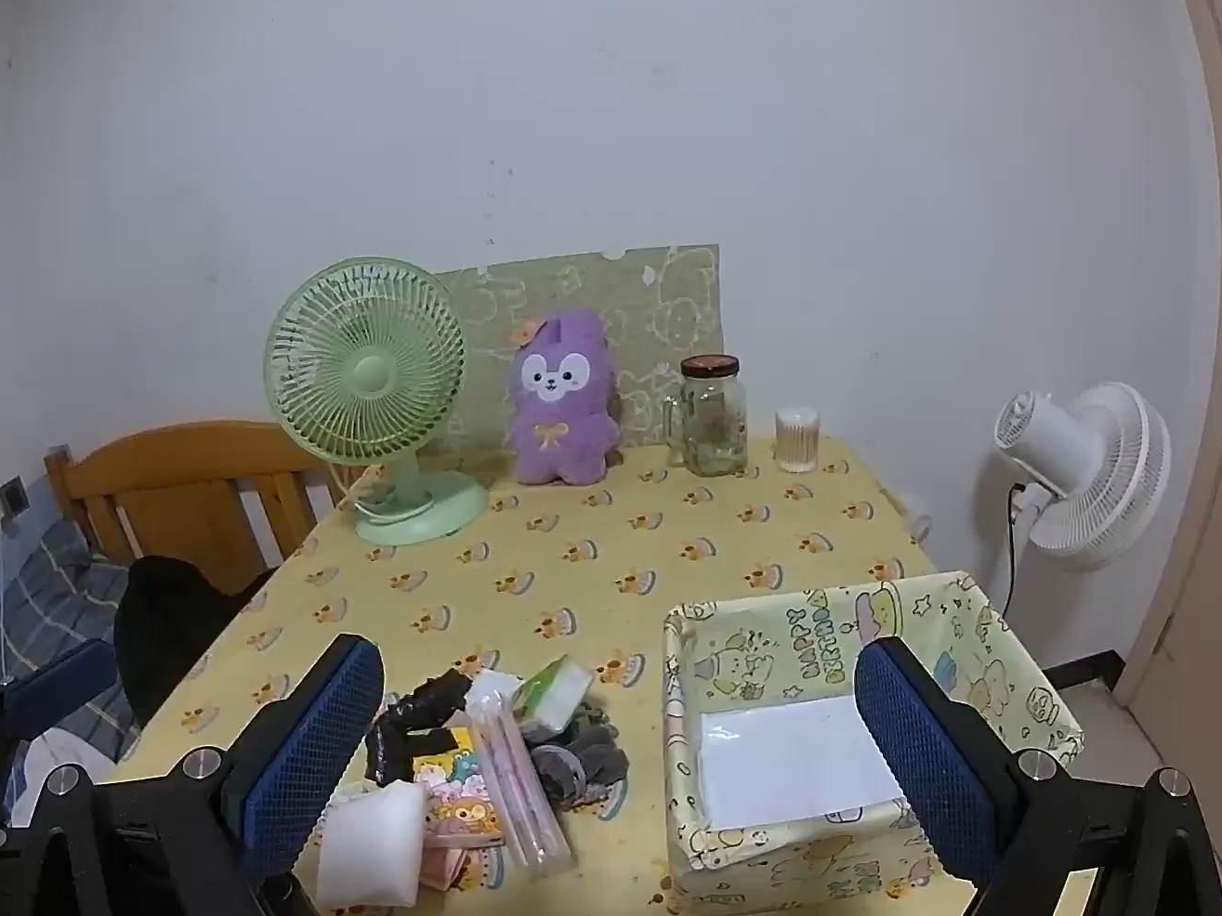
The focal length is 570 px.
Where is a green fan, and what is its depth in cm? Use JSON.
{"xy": [366, 347], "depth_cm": 49.9}
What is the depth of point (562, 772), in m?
0.290
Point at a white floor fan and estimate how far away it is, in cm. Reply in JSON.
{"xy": [1094, 452], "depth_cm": 58.2}
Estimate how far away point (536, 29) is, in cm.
58.2
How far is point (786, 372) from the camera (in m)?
0.768
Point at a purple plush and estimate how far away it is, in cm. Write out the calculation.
Location: (562, 431)
Opposite edges: (564, 312), (564, 481)
Apparent size = 481 − 312 = 169 px
Actual size ≈ 22.1 cm
Distance = focal length × actual size ÷ apparent size = 570 × 22.1 ÷ 169 = 74.5 cm
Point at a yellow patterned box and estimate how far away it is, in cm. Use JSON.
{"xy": [784, 649], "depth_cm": 32.2}
